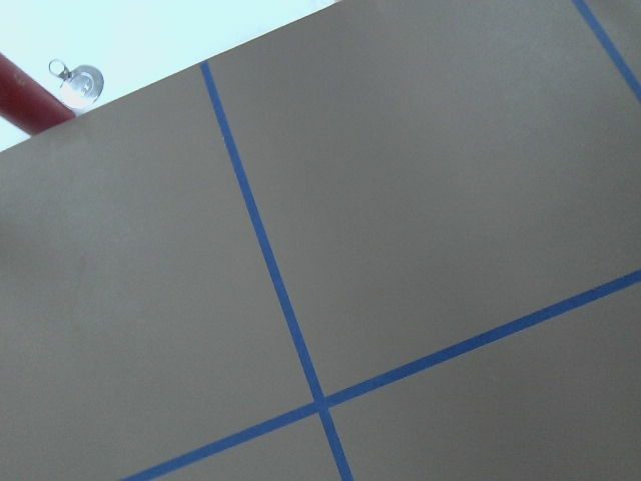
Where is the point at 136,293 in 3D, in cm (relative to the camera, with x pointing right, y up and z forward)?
(-18.8, -5.2, 47.6)

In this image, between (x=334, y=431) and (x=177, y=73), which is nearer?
(x=334, y=431)

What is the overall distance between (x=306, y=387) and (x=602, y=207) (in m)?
0.32

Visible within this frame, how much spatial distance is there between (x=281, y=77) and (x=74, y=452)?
1.425 ft

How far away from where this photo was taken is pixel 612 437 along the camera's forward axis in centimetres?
38.6

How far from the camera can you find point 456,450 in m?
0.40

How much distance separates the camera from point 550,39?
47.5cm

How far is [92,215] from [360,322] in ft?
1.01

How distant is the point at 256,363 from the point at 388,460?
146 mm

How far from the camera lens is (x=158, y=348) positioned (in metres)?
0.46

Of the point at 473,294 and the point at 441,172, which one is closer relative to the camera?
the point at 473,294

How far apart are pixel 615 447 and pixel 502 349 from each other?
4.59 inches

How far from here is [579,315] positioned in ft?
1.35

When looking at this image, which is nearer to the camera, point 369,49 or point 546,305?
point 546,305

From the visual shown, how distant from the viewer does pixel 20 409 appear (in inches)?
18.31

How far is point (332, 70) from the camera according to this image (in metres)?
0.50

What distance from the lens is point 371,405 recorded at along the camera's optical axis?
42.0 cm

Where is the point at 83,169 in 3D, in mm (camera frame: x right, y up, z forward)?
(-264, 81, 518)

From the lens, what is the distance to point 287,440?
1.388 feet

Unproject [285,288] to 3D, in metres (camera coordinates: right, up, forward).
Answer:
(-0.034, -0.045, 0.455)

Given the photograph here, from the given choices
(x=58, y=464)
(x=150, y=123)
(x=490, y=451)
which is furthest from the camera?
(x=150, y=123)

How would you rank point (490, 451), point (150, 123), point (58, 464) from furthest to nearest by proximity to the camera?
point (150, 123) > point (58, 464) > point (490, 451)

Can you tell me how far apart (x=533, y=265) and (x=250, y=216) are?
0.28 m
